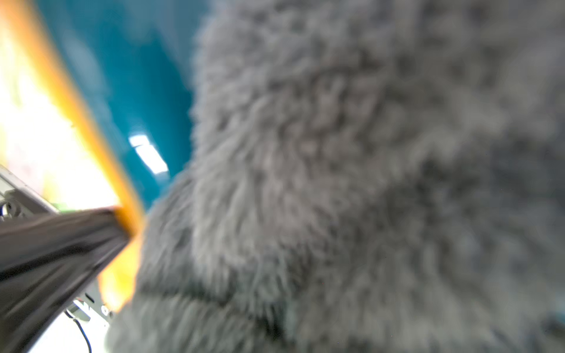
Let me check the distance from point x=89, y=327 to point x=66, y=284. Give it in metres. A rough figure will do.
0.26 m
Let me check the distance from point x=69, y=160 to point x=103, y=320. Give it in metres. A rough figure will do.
0.17 m
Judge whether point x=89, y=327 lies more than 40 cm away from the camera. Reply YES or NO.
NO
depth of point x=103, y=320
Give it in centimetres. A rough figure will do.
22 cm
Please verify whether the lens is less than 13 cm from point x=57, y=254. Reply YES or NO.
YES
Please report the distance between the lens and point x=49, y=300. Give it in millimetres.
67 mm
